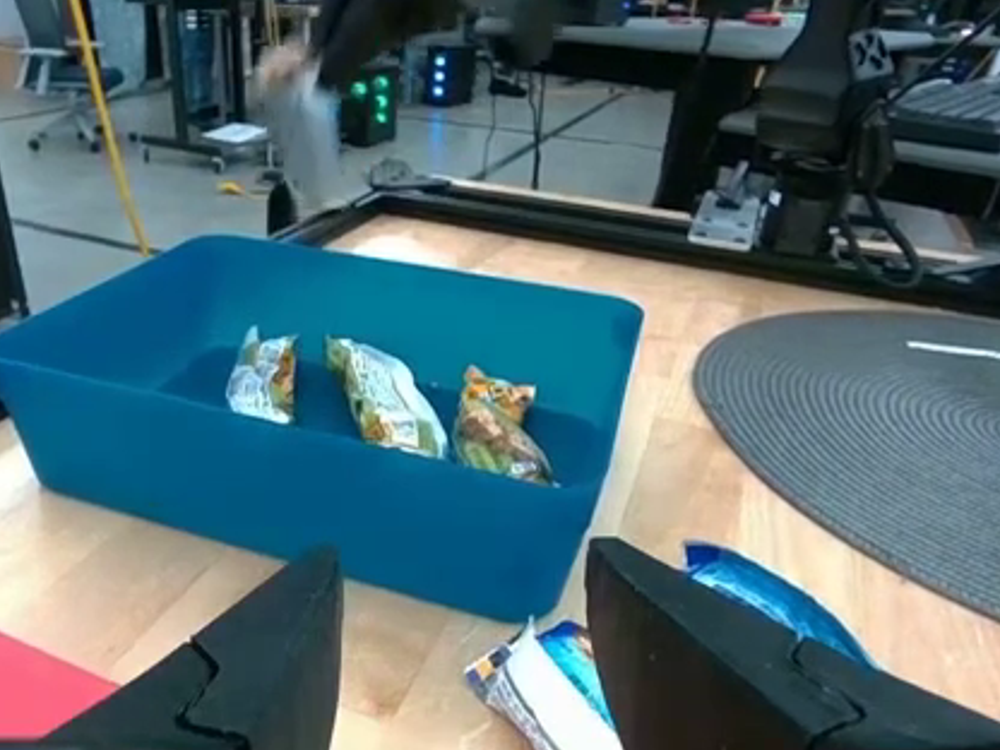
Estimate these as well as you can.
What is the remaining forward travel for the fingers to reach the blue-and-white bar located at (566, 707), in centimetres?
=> 9.0 cm
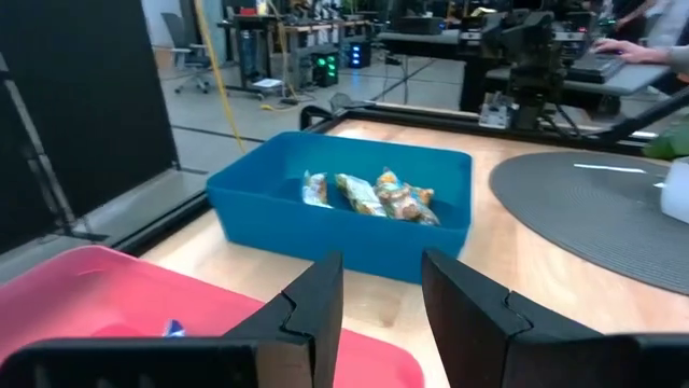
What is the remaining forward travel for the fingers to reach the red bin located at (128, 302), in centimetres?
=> 10.9 cm
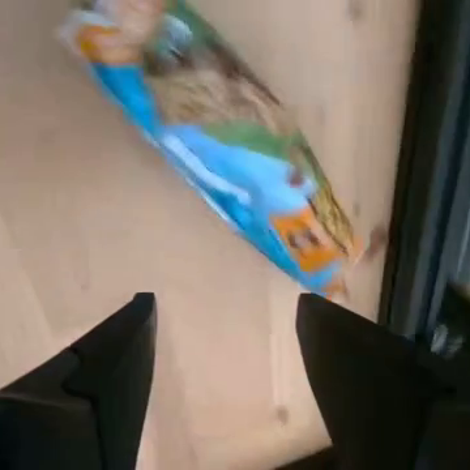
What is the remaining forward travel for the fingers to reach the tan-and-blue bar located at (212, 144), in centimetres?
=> 4.1 cm
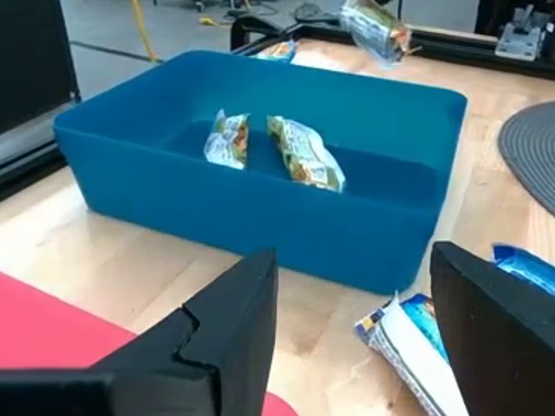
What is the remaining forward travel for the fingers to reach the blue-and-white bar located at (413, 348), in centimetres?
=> 9.1 cm
